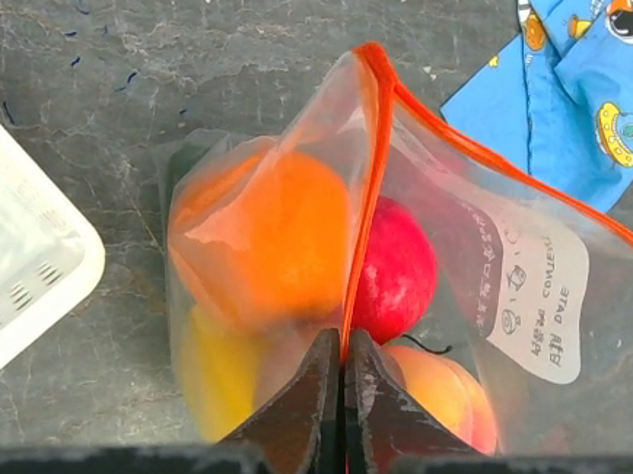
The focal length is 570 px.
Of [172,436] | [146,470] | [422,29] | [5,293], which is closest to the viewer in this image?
[146,470]

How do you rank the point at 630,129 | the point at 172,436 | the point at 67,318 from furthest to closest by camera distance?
1. the point at 630,129
2. the point at 172,436
3. the point at 67,318

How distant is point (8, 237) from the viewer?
0.953ft

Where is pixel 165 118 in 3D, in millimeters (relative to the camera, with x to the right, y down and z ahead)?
(-84, -65, 326)

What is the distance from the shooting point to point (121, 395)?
0.317 metres

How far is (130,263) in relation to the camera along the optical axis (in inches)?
12.53

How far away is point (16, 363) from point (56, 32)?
0.554 feet

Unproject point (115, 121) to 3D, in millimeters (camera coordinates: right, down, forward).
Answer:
(-107, -61, 314)

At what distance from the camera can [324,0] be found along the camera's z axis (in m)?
0.372

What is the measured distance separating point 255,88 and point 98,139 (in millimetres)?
97

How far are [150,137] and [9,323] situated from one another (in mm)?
137

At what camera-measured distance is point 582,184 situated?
1.550 feet

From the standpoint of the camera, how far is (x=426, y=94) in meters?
0.412

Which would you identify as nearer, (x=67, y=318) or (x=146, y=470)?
(x=146, y=470)

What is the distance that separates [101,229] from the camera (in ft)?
1.021

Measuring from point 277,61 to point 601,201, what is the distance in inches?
11.50

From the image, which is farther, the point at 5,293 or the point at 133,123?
the point at 133,123

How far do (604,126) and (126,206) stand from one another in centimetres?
37.1

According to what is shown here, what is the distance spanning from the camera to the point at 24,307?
22.7 centimetres

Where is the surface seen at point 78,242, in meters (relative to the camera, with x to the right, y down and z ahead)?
(-0.095, 0.003, 0.233)

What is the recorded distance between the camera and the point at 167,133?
0.327m

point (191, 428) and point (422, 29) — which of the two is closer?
point (191, 428)

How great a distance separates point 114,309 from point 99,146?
0.088m
